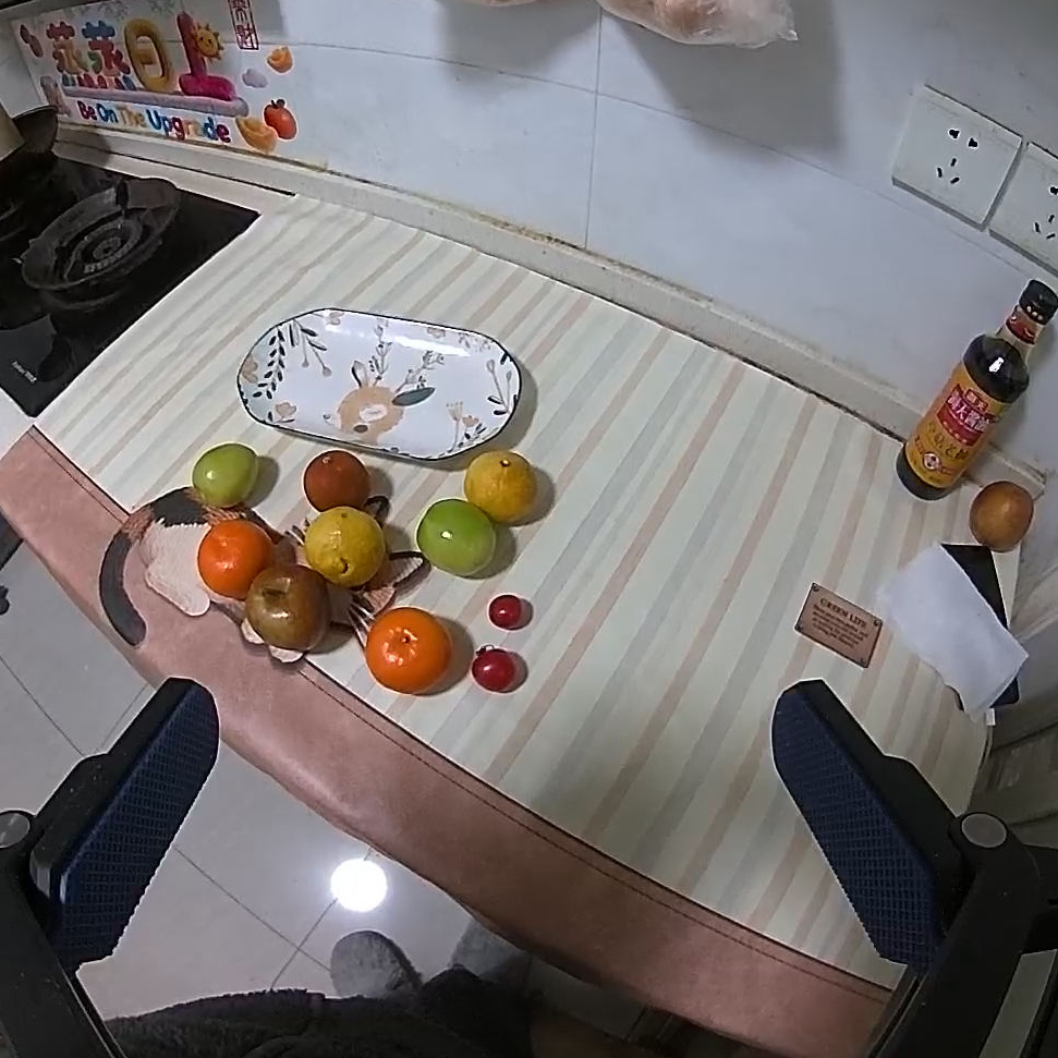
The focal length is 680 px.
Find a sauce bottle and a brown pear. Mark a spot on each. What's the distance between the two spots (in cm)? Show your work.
Sauce bottle: at (973, 408), depth ≈ 45.5 cm
Brown pear: at (287, 606), depth ≈ 46.7 cm
Gap across the image ≈ 57.0 cm
Depth gap = 46.7 − 45.5 = 1.2 cm
Distance = √(gap across the image² + depth gap²) = √(57.0² + 1.2²) = 57.0 cm
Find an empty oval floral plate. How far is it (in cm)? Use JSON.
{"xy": [385, 386], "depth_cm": 63.6}
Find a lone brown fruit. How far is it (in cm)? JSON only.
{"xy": [1002, 513], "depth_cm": 49.2}
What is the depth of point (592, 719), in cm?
47.1
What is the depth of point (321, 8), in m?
0.580
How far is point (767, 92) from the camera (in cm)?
43.4
